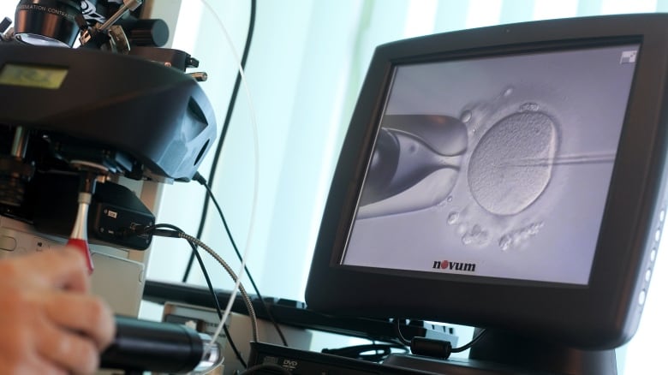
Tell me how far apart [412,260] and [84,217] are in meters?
0.36

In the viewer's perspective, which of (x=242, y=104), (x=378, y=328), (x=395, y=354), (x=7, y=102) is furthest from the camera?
(x=242, y=104)

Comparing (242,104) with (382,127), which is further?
(242,104)

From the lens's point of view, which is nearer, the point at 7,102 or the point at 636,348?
the point at 7,102

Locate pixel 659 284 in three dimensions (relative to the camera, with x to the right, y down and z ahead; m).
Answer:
(0.53, 0.16, 1.28)

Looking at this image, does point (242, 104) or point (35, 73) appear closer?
point (35, 73)

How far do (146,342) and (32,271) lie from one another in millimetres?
103

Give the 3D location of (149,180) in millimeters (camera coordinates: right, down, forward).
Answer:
(-212, -8, 905)

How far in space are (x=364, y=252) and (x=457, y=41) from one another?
0.28 meters

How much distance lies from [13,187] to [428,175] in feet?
1.49

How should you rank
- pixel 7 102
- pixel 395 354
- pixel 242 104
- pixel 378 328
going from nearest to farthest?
1. pixel 7 102
2. pixel 395 354
3. pixel 378 328
4. pixel 242 104

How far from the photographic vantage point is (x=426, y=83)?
0.99 m

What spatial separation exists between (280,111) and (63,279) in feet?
4.53

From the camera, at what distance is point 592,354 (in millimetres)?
853

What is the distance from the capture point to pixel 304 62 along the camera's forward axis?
5.99ft

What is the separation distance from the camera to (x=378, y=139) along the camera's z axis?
39.6 inches

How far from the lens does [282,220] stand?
1753 mm

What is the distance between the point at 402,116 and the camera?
99cm

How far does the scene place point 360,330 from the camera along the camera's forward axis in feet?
3.83

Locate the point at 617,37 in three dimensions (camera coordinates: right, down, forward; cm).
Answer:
(30, -16, 84)

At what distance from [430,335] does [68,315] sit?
713mm

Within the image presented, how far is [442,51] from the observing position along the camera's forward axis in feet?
3.21

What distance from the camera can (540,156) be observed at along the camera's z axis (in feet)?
2.76
